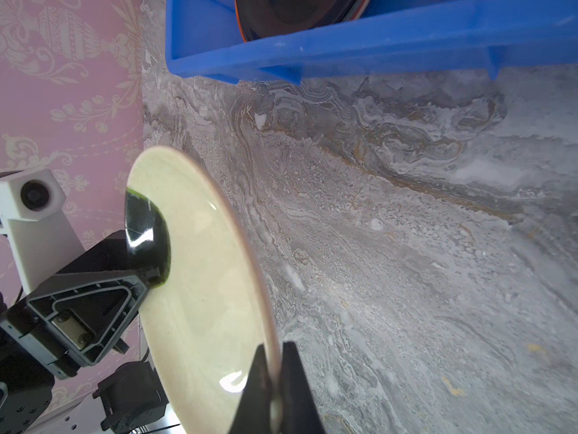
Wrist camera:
### Which is farther from the spot the photo was taken from, the spot at pixel (368, 13) or the cream plate at (198, 266)?
the spot at pixel (368, 13)

### Which is at less depth: the spot at pixel (429, 43) or the spot at pixel (233, 200)?
the spot at pixel (429, 43)

### The spot at pixel (225, 291) is how far from the camera?
5.3 inches

### what's the real distance the spot at pixel (405, 40) to the spot at pixel (498, 246)
5.6 inches

### Now find how far the cream plate at (198, 266) is from the spot at pixel (233, 200).
8.3 inches

### From the viewpoint of this shot, is the spot at pixel (194, 396) under 3 inches away?
no

